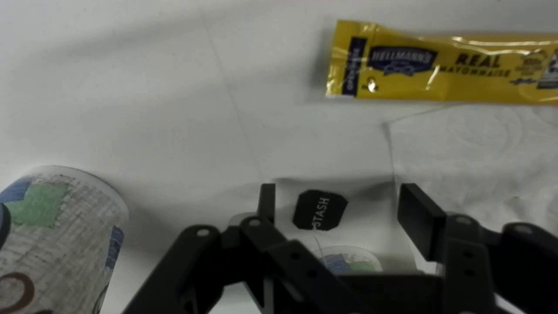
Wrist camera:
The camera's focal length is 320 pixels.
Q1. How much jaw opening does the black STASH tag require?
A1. 2.9 cm

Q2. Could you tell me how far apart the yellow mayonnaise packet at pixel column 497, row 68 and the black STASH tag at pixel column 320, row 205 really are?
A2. 10.7 cm

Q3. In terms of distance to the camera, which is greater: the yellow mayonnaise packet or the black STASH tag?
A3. The black STASH tag

